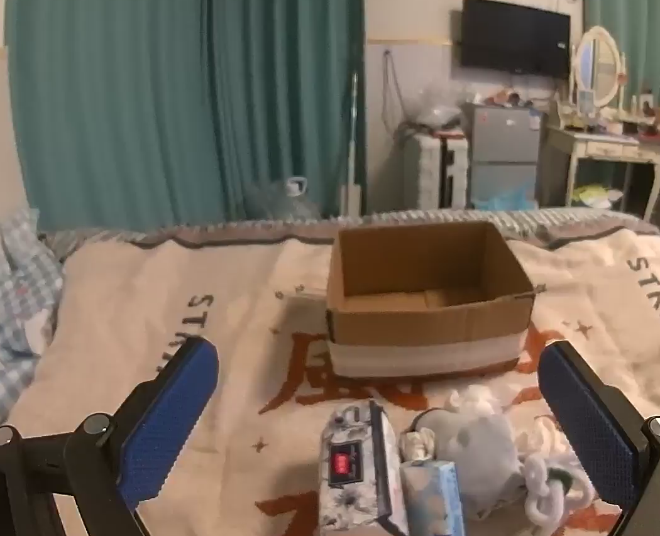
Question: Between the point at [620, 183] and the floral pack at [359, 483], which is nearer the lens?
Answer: floral pack at [359, 483]

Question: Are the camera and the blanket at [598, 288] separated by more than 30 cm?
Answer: yes

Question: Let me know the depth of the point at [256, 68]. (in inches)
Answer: 80.8

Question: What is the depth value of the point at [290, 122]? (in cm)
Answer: 222.0

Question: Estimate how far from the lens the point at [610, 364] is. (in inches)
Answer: 15.2

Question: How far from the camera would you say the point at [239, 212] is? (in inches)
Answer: 96.3

